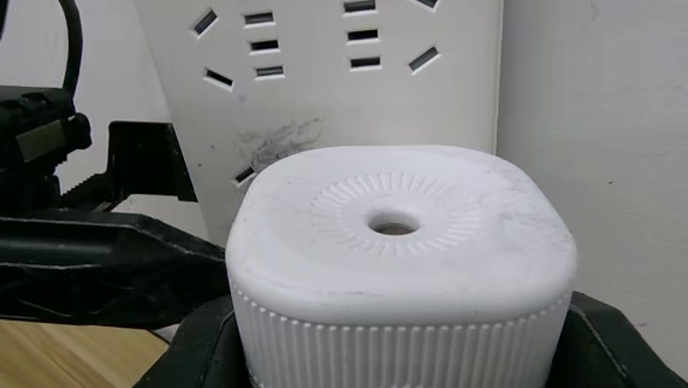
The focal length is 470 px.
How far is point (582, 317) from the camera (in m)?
0.076
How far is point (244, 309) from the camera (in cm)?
6.9
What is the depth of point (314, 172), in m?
0.095
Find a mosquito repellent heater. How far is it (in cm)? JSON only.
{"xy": [399, 294], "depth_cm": 6.2}
